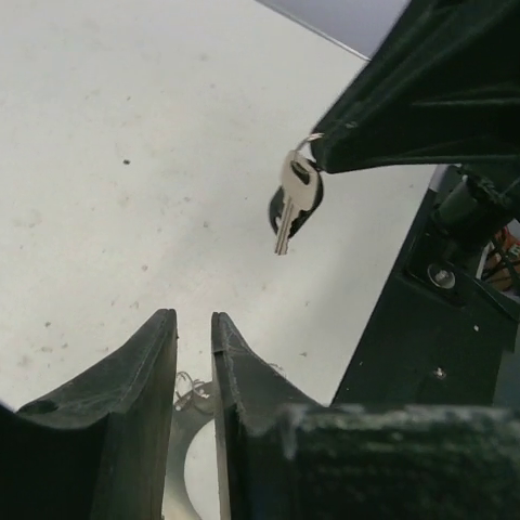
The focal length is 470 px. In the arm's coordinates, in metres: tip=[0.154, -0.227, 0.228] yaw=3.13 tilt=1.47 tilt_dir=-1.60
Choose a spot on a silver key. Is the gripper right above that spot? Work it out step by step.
Silver key: pixel (299, 178)
Where the gripper would land: (131, 457)
Error right in the image ≈ 0.040 m
Error up in the image ≈ 0.065 m
Image right, in the arm's axes = (cos(yaw), sin(yaw)) = (cos(3.13), sin(3.13)) = (-1.000, 0.012)
Image up, in the arm's axes = (-sin(yaw), cos(yaw)) = (-0.012, -1.000)
Move = error right × image right + error up × image up = 0.040 × (-1.000, 0.012) + 0.065 × (-0.012, -1.000) = (-0.041, -0.065) m
Goal = tip + move = (0.154, -0.227) + (-0.041, -0.065) = (0.113, -0.292) m
Distance to move = √((-0.041)² + (-0.065)²) = 0.077 m
Lined up (within 0.02 m)? 0.077 ≥ 0.02, so no
